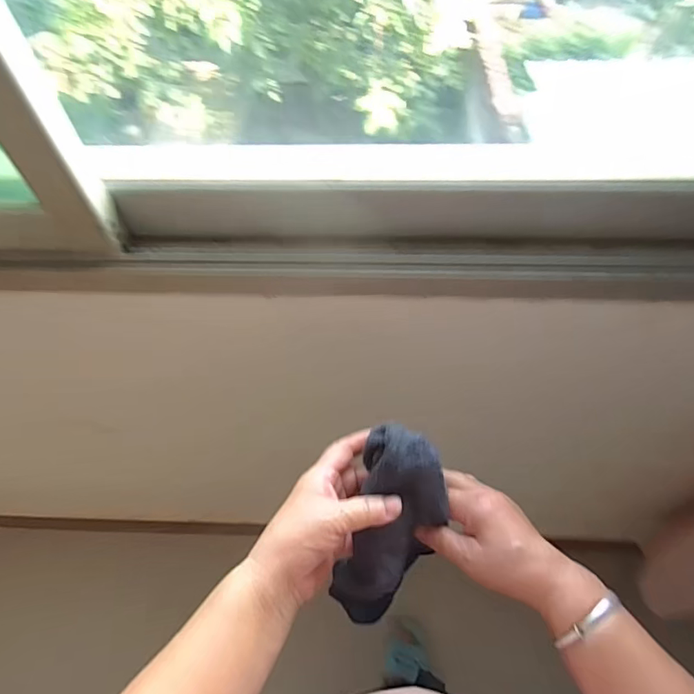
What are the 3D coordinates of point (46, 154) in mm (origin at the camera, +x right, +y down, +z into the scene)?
(-231, -148, 366)

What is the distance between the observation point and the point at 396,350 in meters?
1.21

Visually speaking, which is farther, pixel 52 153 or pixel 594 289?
pixel 594 289

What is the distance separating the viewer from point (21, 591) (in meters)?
1.51

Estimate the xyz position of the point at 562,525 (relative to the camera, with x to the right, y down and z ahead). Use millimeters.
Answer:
(517, 429, 1141)

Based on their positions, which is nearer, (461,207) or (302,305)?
(461,207)

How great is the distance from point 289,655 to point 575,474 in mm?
735

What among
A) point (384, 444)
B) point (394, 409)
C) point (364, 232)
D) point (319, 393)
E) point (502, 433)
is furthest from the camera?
point (319, 393)

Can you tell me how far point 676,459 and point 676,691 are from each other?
2.209 feet

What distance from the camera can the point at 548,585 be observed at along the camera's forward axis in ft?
1.10

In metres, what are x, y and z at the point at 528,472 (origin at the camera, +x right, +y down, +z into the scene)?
(0.429, 0.295, 1.118)

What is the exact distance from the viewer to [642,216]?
2.042 feet

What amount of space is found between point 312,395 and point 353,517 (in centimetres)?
122.7

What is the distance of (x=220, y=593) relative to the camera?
315 mm

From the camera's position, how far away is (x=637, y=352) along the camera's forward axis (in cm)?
81.0

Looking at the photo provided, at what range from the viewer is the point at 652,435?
0.88m

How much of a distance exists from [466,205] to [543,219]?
14.5 cm

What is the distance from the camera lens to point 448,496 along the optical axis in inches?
14.93

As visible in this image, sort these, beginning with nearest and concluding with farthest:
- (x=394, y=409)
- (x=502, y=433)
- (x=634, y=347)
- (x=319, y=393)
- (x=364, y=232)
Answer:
(x=634, y=347)
(x=364, y=232)
(x=502, y=433)
(x=394, y=409)
(x=319, y=393)

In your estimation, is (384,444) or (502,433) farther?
(502,433)

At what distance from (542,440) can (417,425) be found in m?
0.30

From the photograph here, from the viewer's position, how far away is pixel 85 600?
1.55 meters

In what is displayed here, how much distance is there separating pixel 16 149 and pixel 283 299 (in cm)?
110.5
